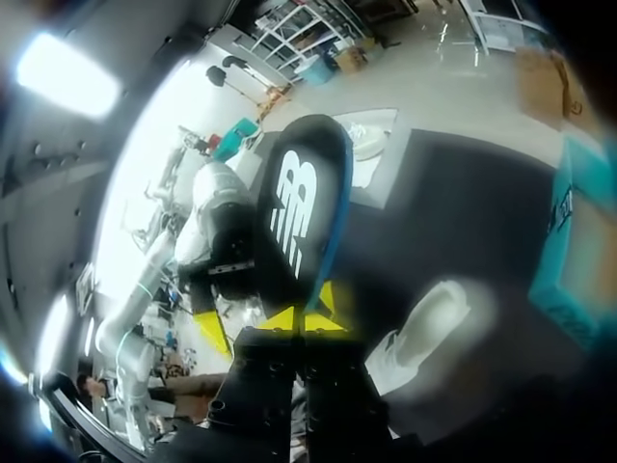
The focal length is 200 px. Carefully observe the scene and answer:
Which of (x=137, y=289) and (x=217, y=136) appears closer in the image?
(x=137, y=289)

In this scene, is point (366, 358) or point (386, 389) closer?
point (386, 389)

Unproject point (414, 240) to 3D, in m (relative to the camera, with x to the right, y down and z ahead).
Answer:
(0.257, 0.016, 0.418)

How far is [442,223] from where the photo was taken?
37.9cm

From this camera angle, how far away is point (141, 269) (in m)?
0.532

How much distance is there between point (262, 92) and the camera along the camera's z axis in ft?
12.862

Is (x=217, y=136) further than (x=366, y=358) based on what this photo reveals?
Yes

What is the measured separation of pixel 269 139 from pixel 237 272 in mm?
1340

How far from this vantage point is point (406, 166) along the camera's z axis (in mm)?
492

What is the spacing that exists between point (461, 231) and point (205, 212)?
1.574 ft

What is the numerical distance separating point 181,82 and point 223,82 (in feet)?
3.032

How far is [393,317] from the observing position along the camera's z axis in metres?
0.388

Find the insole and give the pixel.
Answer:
(300, 206)

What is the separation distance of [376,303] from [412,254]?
140 millimetres

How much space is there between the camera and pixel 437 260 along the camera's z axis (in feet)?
1.188

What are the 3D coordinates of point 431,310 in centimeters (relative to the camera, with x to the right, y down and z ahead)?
(21.9, 12.9, 27.7)

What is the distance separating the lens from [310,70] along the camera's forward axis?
8.911 feet

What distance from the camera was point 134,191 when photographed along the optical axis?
2.947 m
